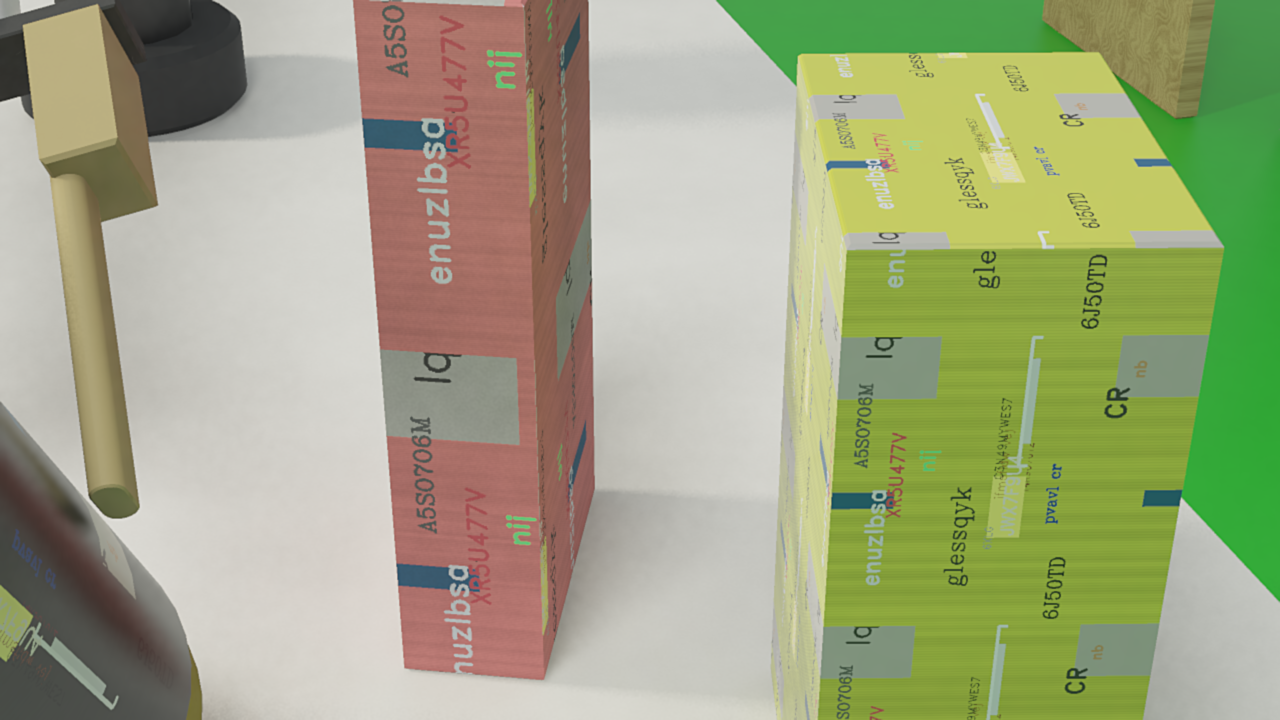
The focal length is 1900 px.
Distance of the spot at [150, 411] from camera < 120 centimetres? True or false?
true
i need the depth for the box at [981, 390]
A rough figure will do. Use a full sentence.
Seen from the camera, the box at [981, 390] lies at a depth of 35 centimetres.
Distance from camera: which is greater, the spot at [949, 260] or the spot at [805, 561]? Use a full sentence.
As for the spot at [949, 260] and the spot at [805, 561], the farther away is the spot at [805, 561].
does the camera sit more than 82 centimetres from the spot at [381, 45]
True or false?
false
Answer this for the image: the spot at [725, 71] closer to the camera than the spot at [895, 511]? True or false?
false
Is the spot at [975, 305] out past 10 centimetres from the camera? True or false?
true
